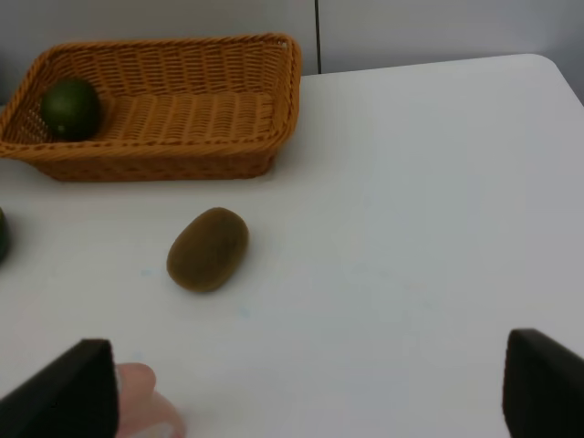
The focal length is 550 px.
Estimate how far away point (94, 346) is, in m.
0.108
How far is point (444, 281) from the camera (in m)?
0.454
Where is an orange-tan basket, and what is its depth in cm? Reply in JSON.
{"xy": [203, 109], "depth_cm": 64.8}
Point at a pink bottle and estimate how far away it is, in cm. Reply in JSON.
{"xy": [149, 415], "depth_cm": 35.0}
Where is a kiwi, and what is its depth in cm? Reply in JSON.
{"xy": [207, 251], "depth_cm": 45.4}
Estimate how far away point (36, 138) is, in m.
0.588
